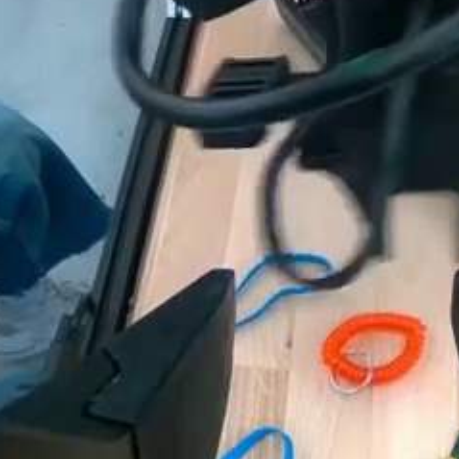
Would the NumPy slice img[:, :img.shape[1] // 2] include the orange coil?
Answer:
no
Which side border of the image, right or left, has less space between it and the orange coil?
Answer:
right
